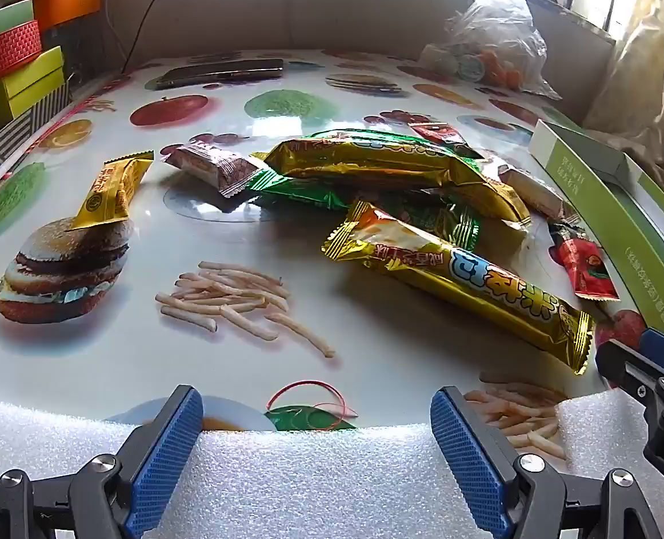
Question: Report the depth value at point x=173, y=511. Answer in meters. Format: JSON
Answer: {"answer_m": 0.084}

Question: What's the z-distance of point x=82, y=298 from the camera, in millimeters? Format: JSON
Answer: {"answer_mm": 142}

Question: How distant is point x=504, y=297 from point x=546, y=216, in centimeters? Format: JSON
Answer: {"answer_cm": 13.1}

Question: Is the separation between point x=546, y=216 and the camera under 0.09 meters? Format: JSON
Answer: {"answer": false}

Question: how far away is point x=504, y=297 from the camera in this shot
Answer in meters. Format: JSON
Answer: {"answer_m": 0.137}

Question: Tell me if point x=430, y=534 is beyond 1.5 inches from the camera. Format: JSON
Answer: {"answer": true}

